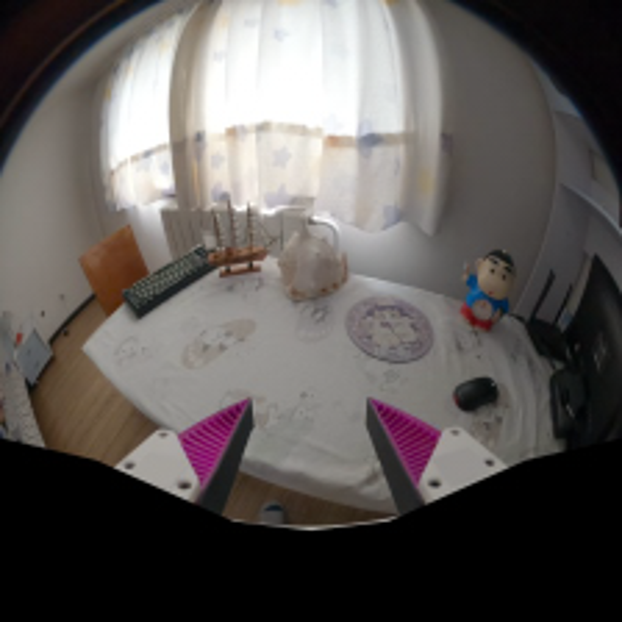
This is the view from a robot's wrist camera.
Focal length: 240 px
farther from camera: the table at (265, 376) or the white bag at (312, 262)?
the white bag

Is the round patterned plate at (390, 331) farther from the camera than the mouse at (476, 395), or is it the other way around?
the round patterned plate

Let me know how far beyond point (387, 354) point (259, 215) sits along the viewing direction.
37.9 centimetres

